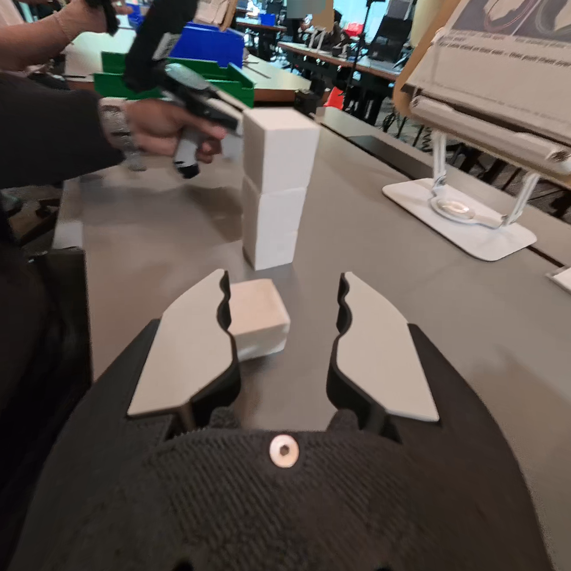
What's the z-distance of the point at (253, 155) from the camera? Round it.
0.20 metres
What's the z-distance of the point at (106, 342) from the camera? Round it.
0.21 metres
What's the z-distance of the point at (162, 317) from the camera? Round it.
0.09 metres
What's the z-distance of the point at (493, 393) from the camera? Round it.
0.21 metres
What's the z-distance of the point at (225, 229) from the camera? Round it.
0.33 metres
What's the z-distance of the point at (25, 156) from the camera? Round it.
0.28 metres
